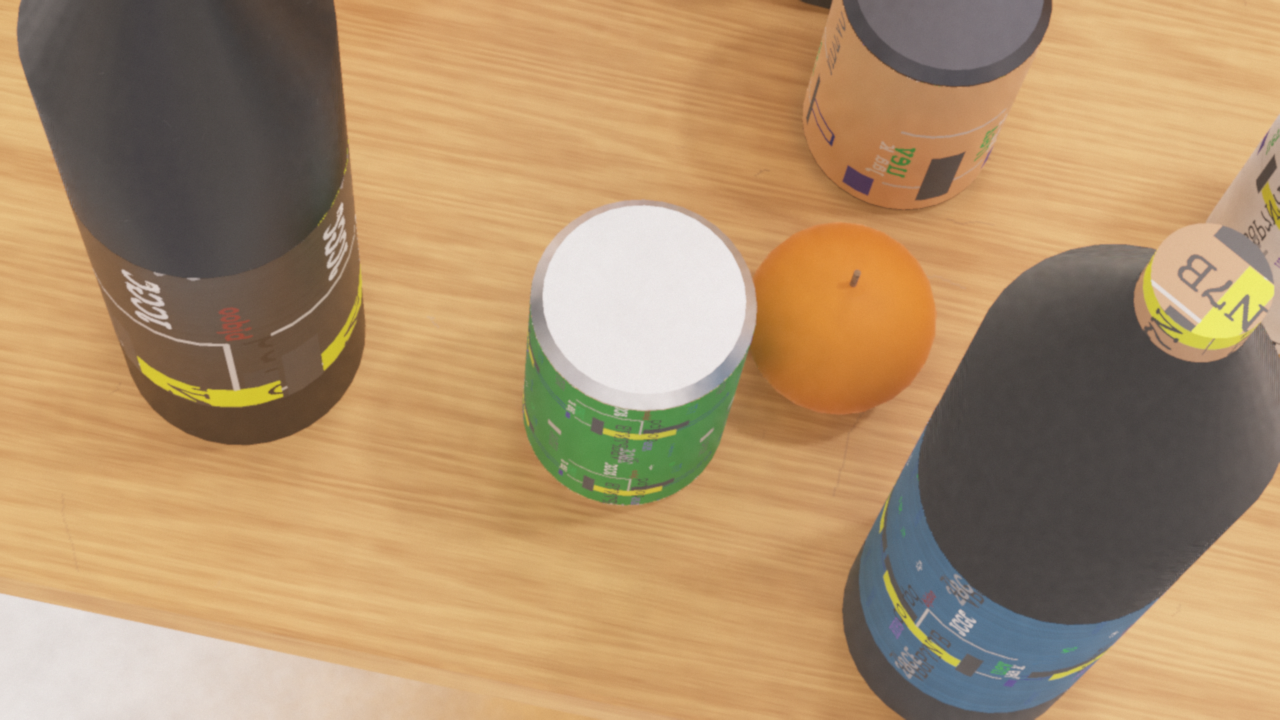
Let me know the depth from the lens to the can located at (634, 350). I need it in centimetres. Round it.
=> Around 79 cm.
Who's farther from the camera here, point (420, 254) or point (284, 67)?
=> Point (420, 254).
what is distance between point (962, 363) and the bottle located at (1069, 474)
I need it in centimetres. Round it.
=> Around 6 cm.
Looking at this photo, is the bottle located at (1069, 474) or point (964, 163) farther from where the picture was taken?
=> Point (964, 163).
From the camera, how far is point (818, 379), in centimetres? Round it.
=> Around 86 cm.
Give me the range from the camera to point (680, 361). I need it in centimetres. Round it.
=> Around 79 cm.
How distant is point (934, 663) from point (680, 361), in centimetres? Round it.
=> Around 13 cm.
